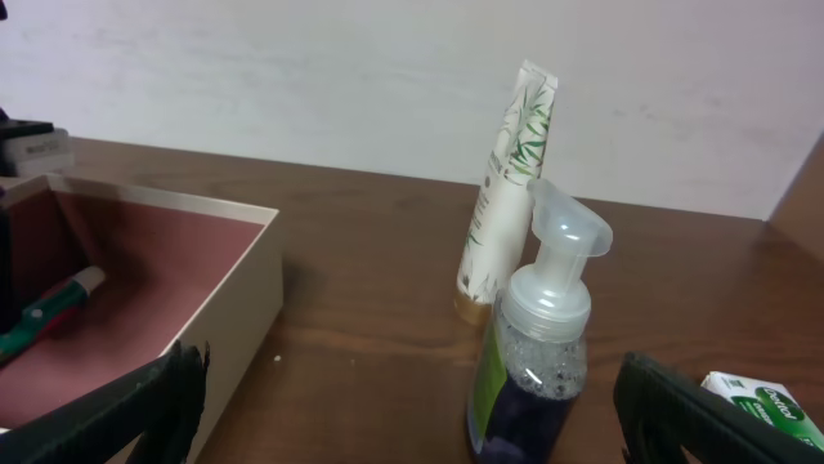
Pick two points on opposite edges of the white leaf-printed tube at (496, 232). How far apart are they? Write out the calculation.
Real span ~ 20.3 cm
Opposite edges: (471, 323), (543, 71)
Apparent span = sqrt((543 - 471)**2 + (323 - 71)**2) = 262 px
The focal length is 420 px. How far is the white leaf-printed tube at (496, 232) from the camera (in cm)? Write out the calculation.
Depth = focal length * real span / apparent span = 420 * 20.3 / 262 = 32.5 cm
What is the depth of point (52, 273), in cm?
33.5
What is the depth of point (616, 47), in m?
0.51
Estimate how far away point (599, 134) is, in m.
0.57
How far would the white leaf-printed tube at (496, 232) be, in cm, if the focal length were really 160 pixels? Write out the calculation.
Depth = focal length * real span / apparent span = 160 * 20.3 / 262 = 12.4 cm
